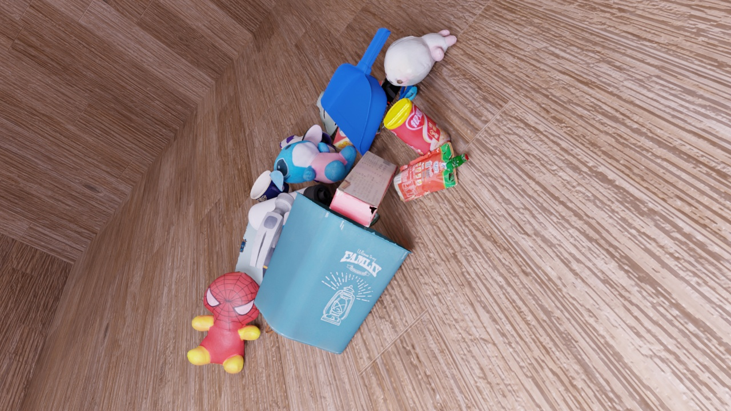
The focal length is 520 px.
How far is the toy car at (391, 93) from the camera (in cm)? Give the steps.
Opposite edges: (399, 86), (388, 105)
Physical size: about 5.3 cm
Apparent size = sqrt((399 - 388)^2 + (105 - 86)^2) = 22 px
Depth = focal length * physical size / apparent size = 520 * 5.3 / 22 = 125.3 cm
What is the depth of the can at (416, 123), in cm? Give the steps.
Opposite edges: (392, 105), (438, 147)
Physical size: about 11.8 cm
Apparent size = sqrt((438 - 392)^2 + (147 - 105)^2) = 62 px
Depth = focal length * physical size / apparent size = 520 * 11.8 / 62 = 99.0 cm
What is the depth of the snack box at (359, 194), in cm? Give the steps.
Opposite edges: (380, 156), (348, 218)
Physical size: about 12.7 cm
Apparent size = sqrt((380 - 348)^2 + (218 - 156)^2) = 70 px
Depth = focal length * physical size / apparent size = 520 * 12.7 / 70 = 94.3 cm
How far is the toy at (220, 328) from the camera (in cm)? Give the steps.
Opposite edges: (231, 272), (231, 373)
Physical size: about 22.3 cm
Apparent size = 373 - 272 = 101 px
Depth = focal length * physical size / apparent size = 520 * 22.3 / 101 = 114.8 cm
